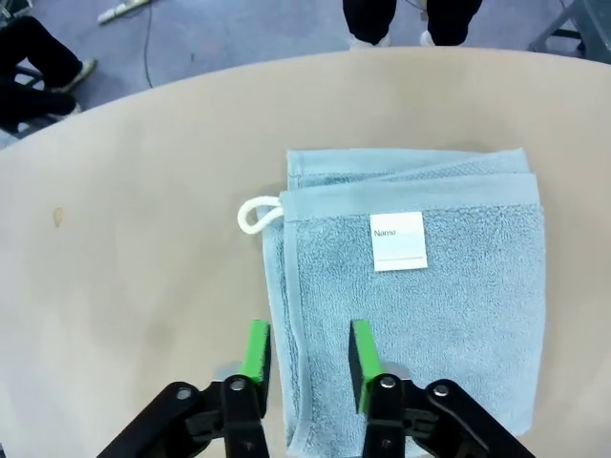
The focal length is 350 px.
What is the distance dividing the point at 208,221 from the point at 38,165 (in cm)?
24.0

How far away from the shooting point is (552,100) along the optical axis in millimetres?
186

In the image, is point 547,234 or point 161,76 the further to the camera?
point 161,76

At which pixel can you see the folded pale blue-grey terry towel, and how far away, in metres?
(410, 297), 0.202 metres

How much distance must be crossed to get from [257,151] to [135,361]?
0.20 metres

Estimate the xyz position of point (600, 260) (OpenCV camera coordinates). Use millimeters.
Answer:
(203, 16, 178)

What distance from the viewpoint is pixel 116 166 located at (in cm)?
26.1

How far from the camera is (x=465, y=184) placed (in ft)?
0.63

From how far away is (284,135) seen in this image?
22.8 cm

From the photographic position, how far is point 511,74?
0.633 ft

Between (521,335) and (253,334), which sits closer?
(253,334)

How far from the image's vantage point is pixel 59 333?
282mm

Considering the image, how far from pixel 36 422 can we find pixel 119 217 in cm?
33.3

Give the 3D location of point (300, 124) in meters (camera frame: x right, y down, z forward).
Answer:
(-0.005, -0.076, 0.226)

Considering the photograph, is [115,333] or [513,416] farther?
[115,333]

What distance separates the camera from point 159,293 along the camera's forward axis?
9.84 inches

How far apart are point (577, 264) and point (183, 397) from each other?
0.24m

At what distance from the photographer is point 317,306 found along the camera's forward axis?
215mm
